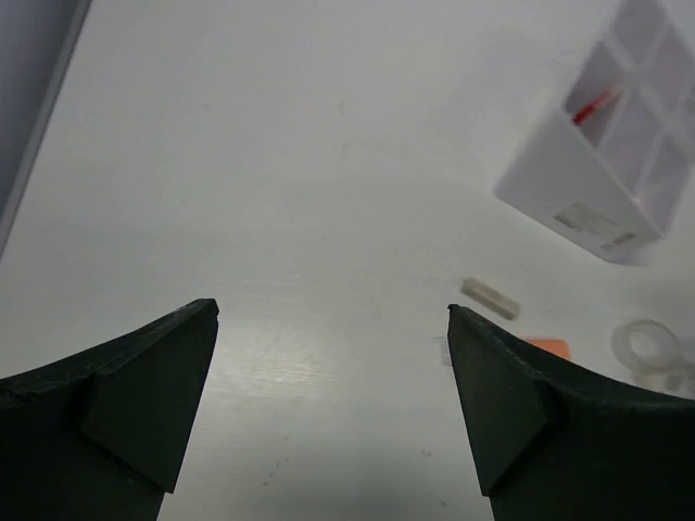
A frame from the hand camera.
Query: How far in front of the tool tip does the red pen at (592, 106) sit along the gripper's pointing direction, ignoring sideways offset? A rough figure will do. Tell me briefly.
Result: 27 cm forward.
Query: Sideways move to line up with the red pen at (592, 106), please. A rough figure will do. Tell me briefly.
Result: About 23 cm right.
